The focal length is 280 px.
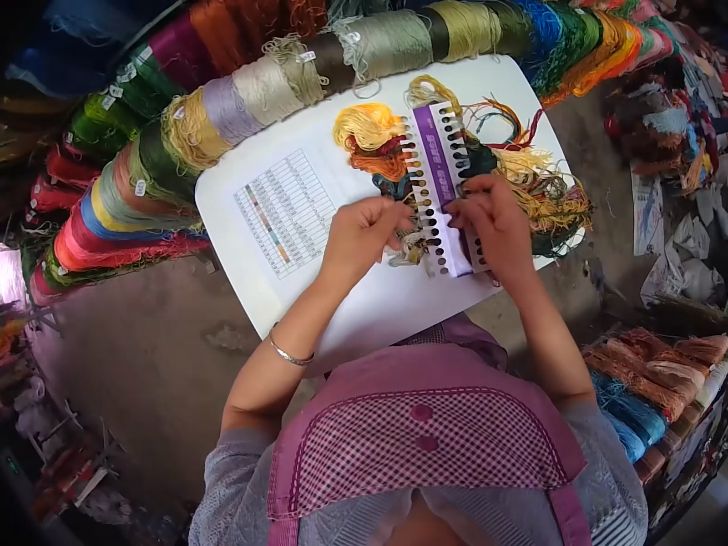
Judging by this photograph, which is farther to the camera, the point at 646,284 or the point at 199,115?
the point at 646,284

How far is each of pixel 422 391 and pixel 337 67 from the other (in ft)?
1.272

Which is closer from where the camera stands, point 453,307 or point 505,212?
point 505,212

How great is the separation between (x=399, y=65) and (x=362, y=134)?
0.122 metres

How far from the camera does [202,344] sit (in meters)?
1.350

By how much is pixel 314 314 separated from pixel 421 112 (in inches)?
11.88

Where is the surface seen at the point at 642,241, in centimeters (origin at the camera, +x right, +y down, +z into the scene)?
(179.4, -21.5, 114.4)

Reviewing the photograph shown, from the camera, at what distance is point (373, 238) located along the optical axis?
0.306 m

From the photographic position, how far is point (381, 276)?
40.5 cm

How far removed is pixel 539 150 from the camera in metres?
0.363

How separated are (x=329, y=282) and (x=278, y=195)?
0.574ft

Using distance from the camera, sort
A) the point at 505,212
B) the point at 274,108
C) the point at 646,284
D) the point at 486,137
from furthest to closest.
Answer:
the point at 646,284 → the point at 486,137 → the point at 274,108 → the point at 505,212

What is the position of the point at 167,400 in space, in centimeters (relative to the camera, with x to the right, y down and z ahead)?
(-131.2, 82.6, 138.9)

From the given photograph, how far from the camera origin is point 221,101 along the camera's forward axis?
287 millimetres

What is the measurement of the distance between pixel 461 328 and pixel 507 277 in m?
0.215

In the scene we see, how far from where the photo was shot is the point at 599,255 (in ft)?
3.922

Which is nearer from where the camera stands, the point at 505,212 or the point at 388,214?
the point at 505,212

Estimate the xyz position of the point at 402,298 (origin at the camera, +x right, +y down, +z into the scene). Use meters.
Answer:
(0.056, 0.038, 0.412)

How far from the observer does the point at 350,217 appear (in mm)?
311

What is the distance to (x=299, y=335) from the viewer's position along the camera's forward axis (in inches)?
12.07

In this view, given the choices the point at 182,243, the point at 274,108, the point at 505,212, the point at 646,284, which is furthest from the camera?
the point at 646,284

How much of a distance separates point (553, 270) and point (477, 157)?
123.0cm

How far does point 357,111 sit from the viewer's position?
13.46 inches
